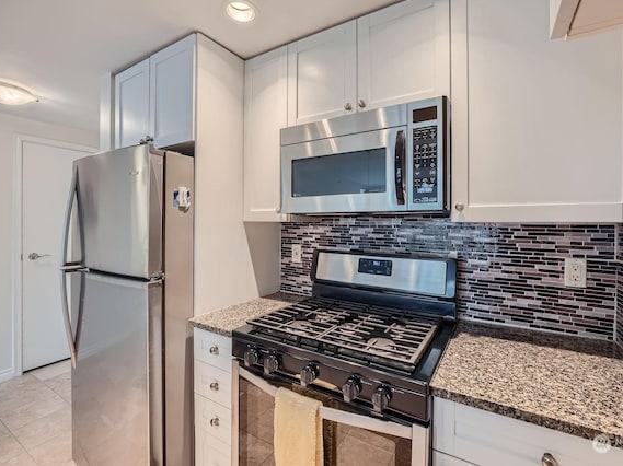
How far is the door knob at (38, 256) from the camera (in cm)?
287.3
